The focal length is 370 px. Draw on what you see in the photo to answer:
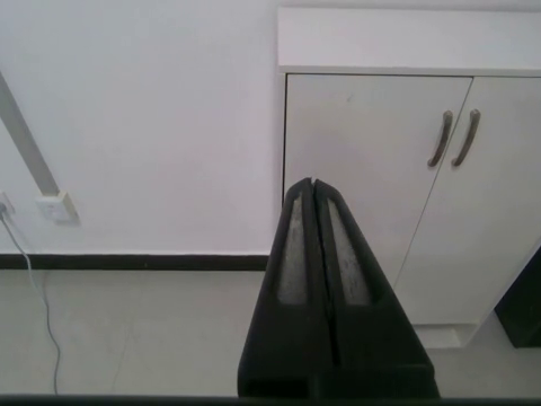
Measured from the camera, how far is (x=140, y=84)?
2.479 ft

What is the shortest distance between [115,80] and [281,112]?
17.47 inches

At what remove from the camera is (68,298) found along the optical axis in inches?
42.69

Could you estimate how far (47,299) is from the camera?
1083 mm

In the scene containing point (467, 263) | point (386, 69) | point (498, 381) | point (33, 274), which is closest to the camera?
point (386, 69)

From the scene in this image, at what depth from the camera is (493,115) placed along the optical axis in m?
0.498

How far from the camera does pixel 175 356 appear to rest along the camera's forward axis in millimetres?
966

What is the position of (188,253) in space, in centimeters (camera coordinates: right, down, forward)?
(-24.0, 14.8, 110.1)

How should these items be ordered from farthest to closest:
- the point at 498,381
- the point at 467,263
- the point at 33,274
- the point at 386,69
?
the point at 33,274 → the point at 498,381 → the point at 467,263 → the point at 386,69

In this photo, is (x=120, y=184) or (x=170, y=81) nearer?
(x=170, y=81)

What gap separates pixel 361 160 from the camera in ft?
1.778

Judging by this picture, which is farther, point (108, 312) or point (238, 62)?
point (108, 312)

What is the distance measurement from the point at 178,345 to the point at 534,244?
0.853 metres

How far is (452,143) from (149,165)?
25.82 inches

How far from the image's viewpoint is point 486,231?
25.80 inches

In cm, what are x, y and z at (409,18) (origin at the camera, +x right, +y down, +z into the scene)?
(22.5, -29.8, 59.7)

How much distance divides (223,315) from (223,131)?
20.51 inches

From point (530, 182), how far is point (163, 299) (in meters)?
0.932

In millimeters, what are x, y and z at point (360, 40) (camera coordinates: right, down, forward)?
(124, -226, 515)

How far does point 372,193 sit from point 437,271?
274 mm

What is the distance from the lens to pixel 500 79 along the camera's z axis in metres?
0.464

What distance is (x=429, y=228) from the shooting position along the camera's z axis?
0.647 metres

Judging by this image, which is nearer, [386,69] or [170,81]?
[386,69]
